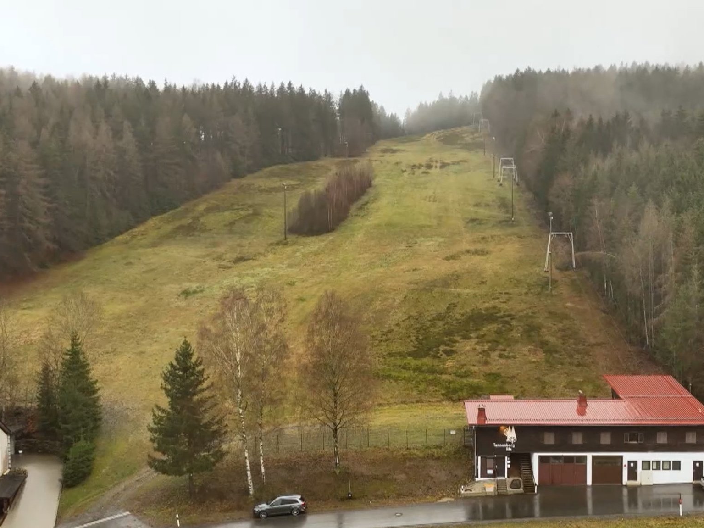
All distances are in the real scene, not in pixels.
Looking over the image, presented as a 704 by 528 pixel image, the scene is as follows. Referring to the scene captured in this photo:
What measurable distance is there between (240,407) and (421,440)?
41.7 ft

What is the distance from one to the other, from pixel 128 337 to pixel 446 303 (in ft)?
105

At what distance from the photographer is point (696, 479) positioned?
42221mm

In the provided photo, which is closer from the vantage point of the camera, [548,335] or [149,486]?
[149,486]

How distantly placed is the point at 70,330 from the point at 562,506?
4150 cm

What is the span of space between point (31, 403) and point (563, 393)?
4229 centimetres

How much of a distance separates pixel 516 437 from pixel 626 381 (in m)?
10.7

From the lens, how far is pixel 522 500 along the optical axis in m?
40.4

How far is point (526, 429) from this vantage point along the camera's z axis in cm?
4305

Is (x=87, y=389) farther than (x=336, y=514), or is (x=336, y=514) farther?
(x=87, y=389)

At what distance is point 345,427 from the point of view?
46923mm

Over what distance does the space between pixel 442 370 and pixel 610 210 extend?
1016 inches

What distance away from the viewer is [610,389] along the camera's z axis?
56.7 metres

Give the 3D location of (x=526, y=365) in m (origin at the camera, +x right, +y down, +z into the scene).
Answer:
(14.65, 8.54, 61.32)

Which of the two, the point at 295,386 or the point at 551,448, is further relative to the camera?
the point at 295,386

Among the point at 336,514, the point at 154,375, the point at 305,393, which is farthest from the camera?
the point at 154,375

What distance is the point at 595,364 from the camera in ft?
200

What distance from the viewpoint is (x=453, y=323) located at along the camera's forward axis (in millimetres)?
69796

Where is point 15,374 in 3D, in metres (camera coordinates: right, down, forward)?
(-27.22, 8.92, 57.38)

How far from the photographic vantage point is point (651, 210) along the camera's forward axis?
63.7 m

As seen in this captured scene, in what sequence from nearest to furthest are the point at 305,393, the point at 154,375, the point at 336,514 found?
the point at 336,514 → the point at 305,393 → the point at 154,375

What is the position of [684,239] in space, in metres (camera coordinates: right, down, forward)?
(25.85, -1.93, 57.21)

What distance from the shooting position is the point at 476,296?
75546 millimetres
